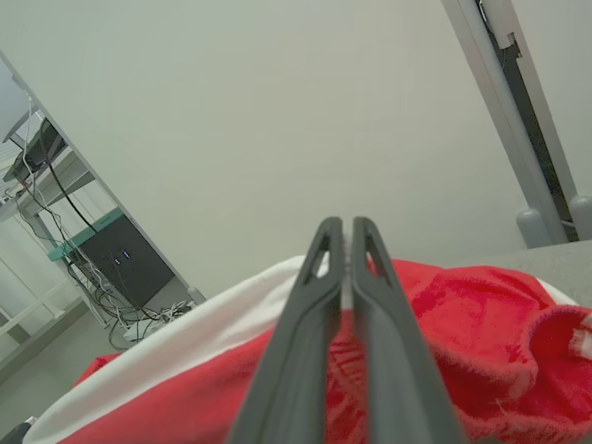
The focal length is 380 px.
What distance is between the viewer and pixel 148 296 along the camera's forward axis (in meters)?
2.019

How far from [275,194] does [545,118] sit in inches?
20.42

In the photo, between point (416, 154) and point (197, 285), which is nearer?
point (416, 154)

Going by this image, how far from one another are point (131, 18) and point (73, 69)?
25.2 cm

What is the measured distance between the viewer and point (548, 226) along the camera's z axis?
1.824ft

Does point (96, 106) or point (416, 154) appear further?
point (96, 106)

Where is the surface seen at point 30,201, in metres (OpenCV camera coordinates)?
(-0.993, -0.081, 1.567)

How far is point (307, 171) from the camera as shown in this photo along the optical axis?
2.404ft

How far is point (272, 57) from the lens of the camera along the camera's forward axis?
0.645 meters

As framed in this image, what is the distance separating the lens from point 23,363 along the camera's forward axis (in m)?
2.321

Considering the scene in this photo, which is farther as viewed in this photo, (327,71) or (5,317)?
(5,317)

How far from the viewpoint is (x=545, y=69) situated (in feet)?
1.474

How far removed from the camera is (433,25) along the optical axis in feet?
1.615

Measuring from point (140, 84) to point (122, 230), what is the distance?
128.2 cm

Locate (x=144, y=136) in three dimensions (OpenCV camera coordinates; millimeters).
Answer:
(-340, -196, 915)

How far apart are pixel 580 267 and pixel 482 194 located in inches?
13.24

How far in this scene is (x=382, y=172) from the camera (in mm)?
651
